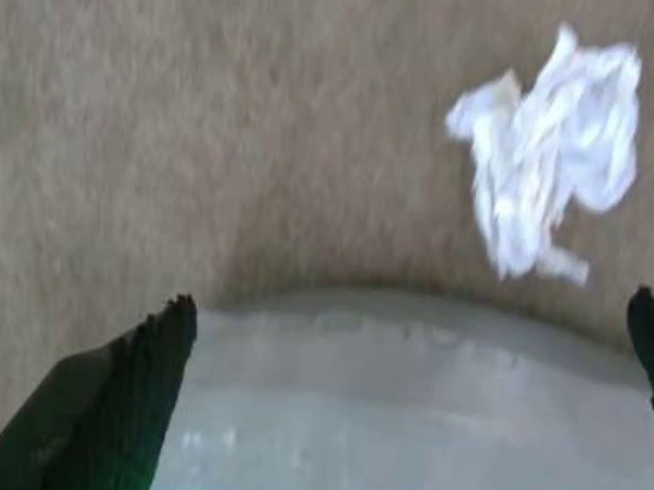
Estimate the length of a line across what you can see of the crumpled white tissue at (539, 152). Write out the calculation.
Physical size ~ 8.2 cm
Endpoints: (469, 149), (637, 158)
Size in the image = sqrt((637 - 469)**2 + (158 - 149)**2) = 168 px
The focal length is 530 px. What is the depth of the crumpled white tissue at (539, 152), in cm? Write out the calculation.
Distance = focal length * physical size / size in the image = 530 * 8.2 / 168 = 25.9 cm
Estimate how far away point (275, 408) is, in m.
0.22
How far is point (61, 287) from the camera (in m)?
0.44
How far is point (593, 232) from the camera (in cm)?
28.7
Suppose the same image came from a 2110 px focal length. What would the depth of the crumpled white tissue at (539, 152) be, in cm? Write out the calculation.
Distance = focal length * physical size / size in the image = 2110 * 8.2 / 168 = 103.0 cm
